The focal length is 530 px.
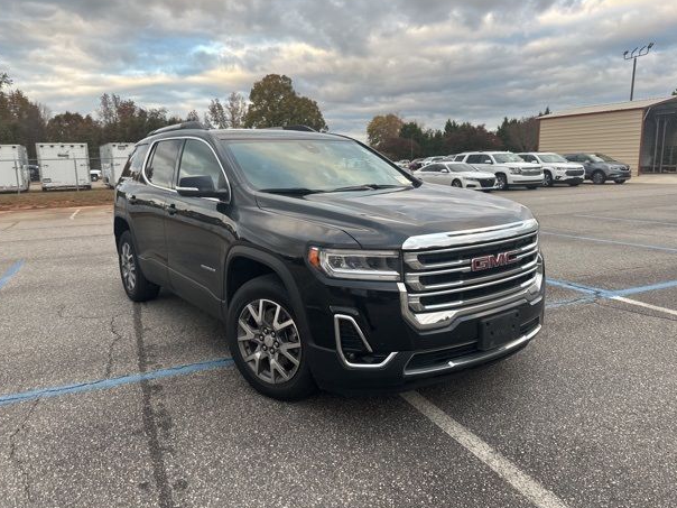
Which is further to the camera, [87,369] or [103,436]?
[87,369]

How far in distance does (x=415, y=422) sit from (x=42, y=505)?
1.99 metres

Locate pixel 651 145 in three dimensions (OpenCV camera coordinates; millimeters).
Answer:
(24941, -8656, 42030)

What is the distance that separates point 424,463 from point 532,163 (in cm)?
2519

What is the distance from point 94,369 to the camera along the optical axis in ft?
13.2

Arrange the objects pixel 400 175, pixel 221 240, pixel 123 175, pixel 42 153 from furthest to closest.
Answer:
1. pixel 42 153
2. pixel 123 175
3. pixel 400 175
4. pixel 221 240

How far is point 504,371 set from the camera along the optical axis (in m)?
3.85

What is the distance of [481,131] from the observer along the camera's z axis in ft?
242

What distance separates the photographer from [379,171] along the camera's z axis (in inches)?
184

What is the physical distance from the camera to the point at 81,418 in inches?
130

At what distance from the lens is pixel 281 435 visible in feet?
10.0

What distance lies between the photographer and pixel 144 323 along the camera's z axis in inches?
203

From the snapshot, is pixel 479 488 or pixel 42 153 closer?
pixel 479 488

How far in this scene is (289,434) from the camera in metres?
3.07

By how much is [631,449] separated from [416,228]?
1.67 m

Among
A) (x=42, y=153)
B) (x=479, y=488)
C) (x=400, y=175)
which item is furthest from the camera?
(x=42, y=153)

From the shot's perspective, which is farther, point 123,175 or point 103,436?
point 123,175

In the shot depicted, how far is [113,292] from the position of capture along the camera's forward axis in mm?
6450

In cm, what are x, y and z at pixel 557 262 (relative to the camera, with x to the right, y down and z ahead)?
(317, 13, 764)

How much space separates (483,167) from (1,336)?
74.0 feet

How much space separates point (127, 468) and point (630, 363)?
11.5ft

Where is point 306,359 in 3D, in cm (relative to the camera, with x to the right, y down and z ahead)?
(-18, 61, 306)

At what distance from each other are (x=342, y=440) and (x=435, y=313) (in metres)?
0.90
